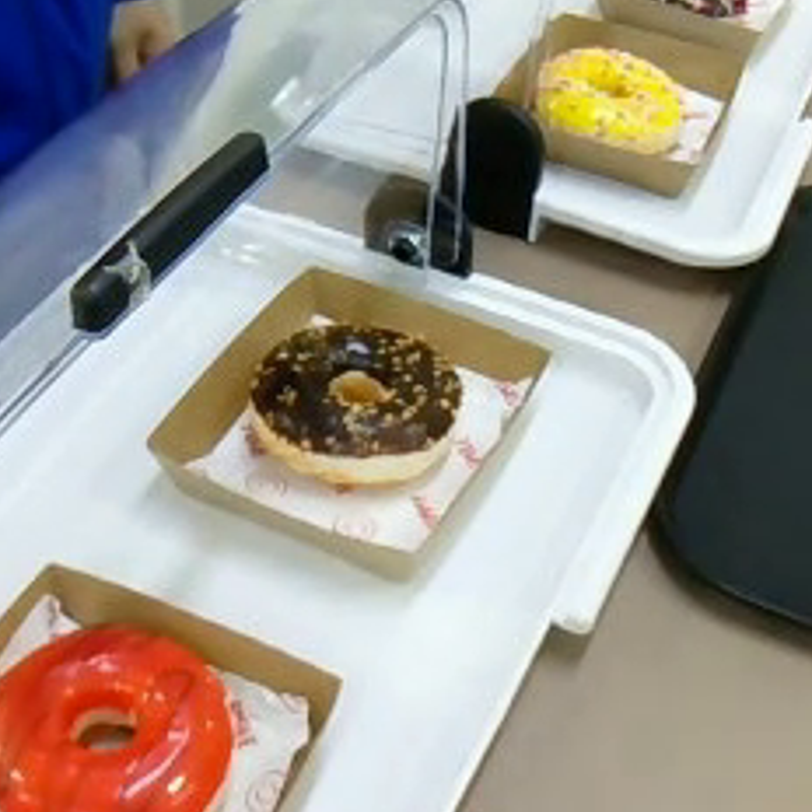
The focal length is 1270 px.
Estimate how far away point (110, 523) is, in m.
0.541
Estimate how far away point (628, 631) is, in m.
0.521
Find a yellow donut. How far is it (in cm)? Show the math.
Pixel: (614, 96)
Edge pixels: (539, 74), (680, 118)
Size in the image = sqrt((680 - 539)**2 + (118 - 74)**2) = 148 px
Actual size ~ 9.0 cm
Distance from the camera = focal length * actual size / size in the image = 1270 * 9.0 / 148 = 77.2 cm
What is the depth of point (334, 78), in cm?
42.7
